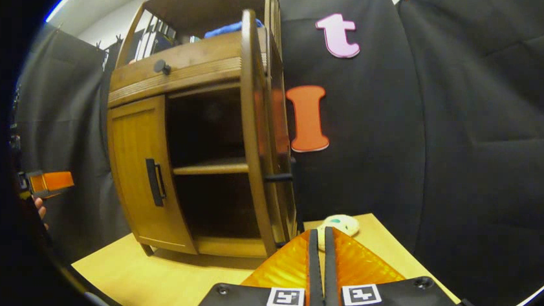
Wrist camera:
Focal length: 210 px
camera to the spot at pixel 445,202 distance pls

625 mm

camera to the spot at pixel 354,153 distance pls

814 mm

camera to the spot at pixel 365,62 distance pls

765 mm

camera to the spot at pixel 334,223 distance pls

685 mm

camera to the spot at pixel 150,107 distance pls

490 mm

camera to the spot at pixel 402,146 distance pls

754 mm

